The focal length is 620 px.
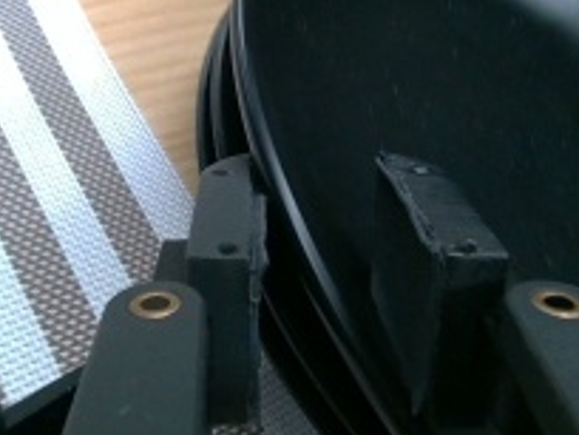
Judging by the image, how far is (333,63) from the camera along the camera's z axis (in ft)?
0.576

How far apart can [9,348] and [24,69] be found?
0.077 meters

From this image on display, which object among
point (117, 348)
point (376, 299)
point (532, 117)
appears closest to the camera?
point (117, 348)

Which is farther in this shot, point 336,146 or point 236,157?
point 336,146

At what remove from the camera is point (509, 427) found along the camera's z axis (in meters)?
0.073

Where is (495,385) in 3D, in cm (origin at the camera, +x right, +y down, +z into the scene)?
(2.5, 2.0, 7.8)

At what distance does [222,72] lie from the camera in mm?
125

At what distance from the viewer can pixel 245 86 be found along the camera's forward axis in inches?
4.03

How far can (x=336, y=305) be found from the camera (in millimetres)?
90

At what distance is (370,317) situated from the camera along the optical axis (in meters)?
0.097

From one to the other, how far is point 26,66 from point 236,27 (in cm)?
7.7

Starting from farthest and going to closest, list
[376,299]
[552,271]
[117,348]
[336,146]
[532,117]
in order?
[532,117] > [552,271] > [336,146] > [376,299] > [117,348]

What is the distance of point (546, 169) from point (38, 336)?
0.164 metres

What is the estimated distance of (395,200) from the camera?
0.303 ft

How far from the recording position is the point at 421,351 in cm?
8.2

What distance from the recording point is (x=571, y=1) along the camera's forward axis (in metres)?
0.232

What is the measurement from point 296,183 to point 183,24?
121 mm

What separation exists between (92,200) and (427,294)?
9.9cm

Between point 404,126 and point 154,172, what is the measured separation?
0.075 metres

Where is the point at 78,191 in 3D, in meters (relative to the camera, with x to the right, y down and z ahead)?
(-0.052, -0.006, 0.150)

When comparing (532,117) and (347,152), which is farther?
(532,117)

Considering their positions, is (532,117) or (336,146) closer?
(336,146)

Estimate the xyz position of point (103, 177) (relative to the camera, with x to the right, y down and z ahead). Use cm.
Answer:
(-4.8, -1.0, 15.5)
